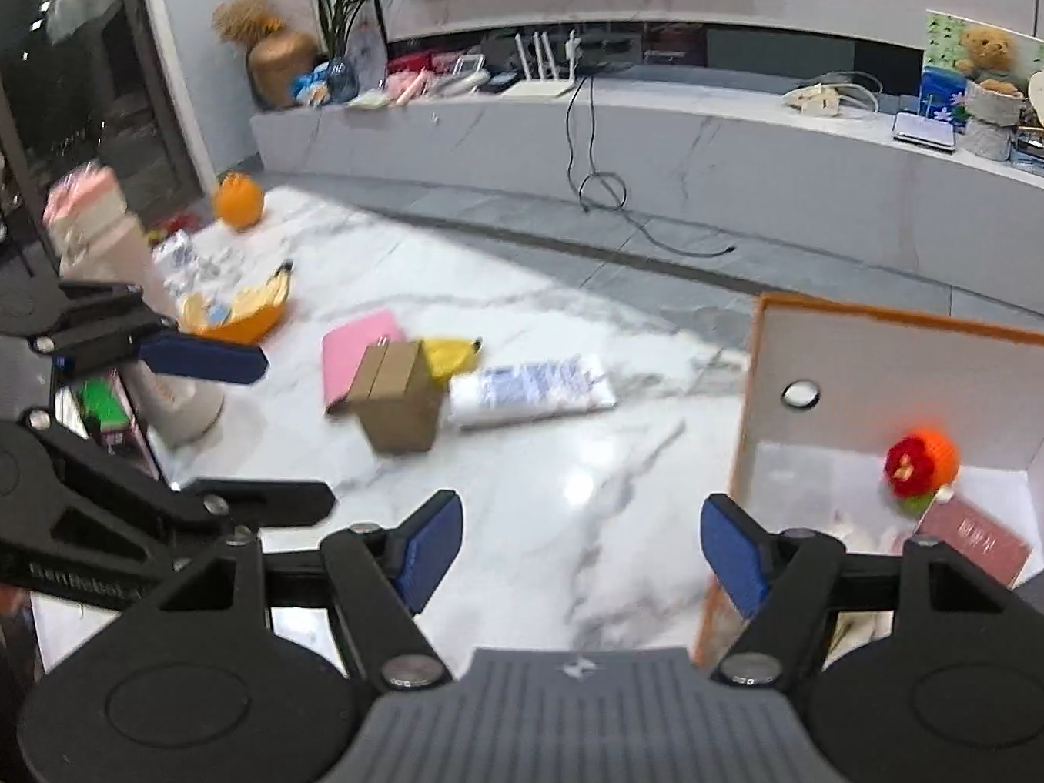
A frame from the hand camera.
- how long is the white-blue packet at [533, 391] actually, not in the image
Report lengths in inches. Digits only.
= 4.7
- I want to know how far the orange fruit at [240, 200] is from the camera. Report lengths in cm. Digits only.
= 74.1
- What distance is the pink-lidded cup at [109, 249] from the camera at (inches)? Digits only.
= 12.3
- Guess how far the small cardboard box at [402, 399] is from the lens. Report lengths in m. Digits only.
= 0.360
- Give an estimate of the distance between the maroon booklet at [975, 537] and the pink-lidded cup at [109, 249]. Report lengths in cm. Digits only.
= 56.5
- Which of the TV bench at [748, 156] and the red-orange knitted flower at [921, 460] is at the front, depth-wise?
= red-orange knitted flower
